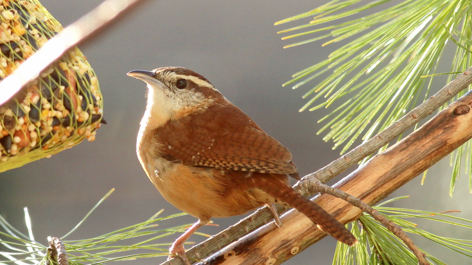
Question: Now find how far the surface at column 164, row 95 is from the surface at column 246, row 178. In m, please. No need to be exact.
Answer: About 0.07 metres.

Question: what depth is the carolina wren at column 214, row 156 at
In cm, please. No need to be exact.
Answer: About 36 centimetres.

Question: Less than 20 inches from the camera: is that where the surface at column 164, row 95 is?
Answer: Yes.

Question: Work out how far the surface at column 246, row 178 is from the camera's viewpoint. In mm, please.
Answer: About 355 millimetres.

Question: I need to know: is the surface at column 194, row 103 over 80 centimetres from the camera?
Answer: No.

